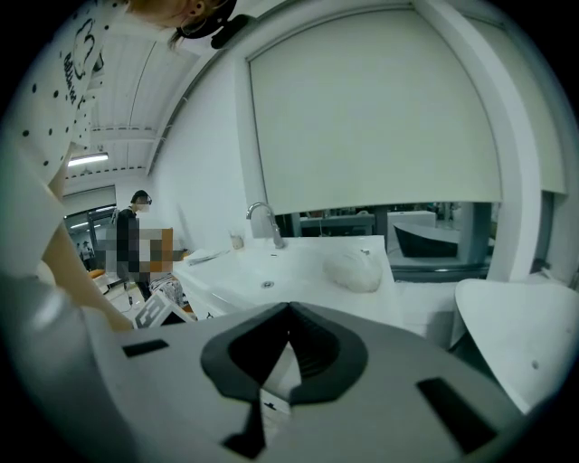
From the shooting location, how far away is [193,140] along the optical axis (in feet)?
3.56

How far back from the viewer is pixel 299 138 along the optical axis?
0.76 metres

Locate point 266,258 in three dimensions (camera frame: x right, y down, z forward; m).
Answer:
(-0.128, 0.140, 0.702)

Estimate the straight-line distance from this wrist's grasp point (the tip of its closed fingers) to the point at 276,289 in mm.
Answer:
394

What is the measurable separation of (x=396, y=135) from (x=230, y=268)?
1140mm

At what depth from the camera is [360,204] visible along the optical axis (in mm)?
689

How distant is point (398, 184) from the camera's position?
567 millimetres

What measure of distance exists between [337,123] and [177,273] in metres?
1.15

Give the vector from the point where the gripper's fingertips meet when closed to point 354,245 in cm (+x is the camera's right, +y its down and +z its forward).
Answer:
(28.0, 0.7, 44.5)

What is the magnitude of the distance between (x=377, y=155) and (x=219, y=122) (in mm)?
1161

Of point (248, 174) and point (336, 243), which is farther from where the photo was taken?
point (248, 174)

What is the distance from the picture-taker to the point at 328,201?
30.56 inches

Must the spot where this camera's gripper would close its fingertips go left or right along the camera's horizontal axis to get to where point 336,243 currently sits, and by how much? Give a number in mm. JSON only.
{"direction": "right", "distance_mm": 219}

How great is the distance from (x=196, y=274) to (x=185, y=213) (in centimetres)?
129.9

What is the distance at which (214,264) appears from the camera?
27.91 inches

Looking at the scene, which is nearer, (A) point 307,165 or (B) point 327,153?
(B) point 327,153

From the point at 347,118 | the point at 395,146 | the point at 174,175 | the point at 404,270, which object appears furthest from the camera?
the point at 174,175

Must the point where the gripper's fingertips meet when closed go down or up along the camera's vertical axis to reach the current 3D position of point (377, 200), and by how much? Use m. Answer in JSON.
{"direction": "up", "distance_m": 0.219}

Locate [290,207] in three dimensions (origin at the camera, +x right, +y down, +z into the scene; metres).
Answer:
(0.001, -0.165, 0.916)

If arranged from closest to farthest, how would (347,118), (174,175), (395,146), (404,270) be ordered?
1. (395,146)
2. (347,118)
3. (404,270)
4. (174,175)

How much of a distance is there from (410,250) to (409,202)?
0.80 metres

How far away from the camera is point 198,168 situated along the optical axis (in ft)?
3.63

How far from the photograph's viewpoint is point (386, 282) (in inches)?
10.93

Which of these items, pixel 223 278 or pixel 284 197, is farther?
pixel 284 197

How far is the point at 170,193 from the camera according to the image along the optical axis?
1.69m

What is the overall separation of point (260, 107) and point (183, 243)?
6.685 ft

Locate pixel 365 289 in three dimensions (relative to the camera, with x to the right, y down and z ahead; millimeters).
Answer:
(177, 137, 283)
